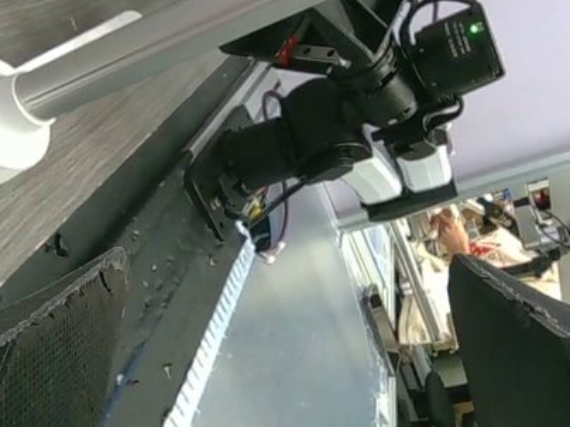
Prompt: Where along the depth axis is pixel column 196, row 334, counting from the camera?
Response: about 16.4 inches

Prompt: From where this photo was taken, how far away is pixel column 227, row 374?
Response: about 17.5 inches

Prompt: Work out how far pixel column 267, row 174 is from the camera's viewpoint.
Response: about 20.7 inches

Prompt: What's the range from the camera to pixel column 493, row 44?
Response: about 14.9 inches

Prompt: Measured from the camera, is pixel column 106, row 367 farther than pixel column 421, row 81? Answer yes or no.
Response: no

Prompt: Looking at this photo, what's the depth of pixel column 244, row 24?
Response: about 8.5 inches

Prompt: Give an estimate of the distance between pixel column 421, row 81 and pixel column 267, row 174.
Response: about 7.0 inches

